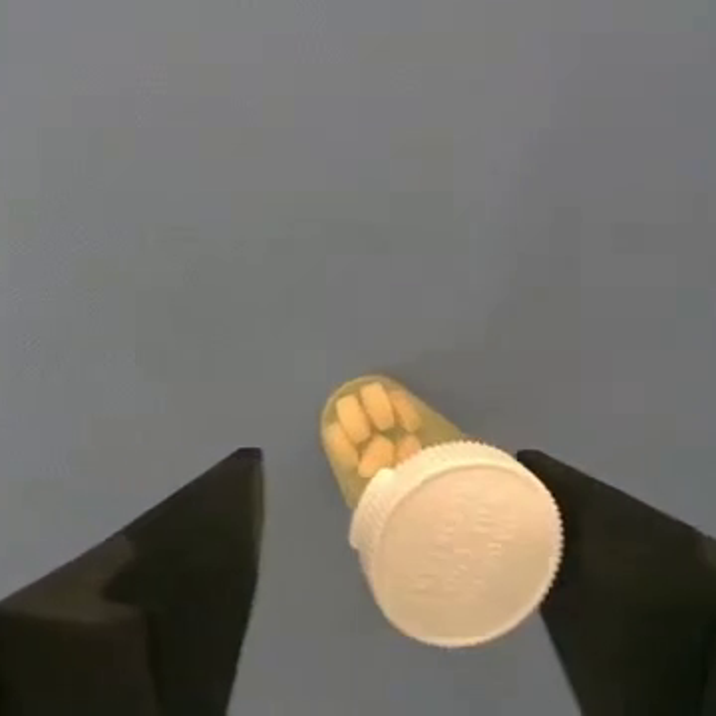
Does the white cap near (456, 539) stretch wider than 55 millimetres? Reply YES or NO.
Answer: NO
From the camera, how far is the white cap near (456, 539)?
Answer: 8.5 centimetres
